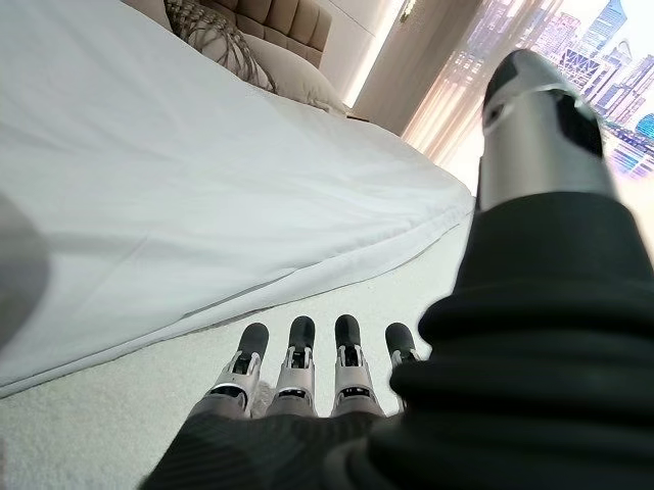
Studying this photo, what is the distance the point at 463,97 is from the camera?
7.164 ft

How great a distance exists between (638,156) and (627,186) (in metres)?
0.162

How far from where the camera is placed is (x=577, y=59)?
1739 millimetres

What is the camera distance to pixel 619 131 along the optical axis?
1.711 metres

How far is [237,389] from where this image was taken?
0.349 feet

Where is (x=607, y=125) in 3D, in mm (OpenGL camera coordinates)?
(1532, 702, -1735)

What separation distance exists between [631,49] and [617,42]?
74 mm

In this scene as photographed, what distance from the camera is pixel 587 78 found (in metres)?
1.736

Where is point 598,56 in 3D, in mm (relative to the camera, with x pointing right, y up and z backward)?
(1447, 1055, -1684)

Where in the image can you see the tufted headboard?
(281, 15)

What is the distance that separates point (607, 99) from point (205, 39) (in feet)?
6.674

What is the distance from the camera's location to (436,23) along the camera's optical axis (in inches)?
80.12

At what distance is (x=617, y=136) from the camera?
172.2 centimetres

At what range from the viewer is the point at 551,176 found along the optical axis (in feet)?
0.204
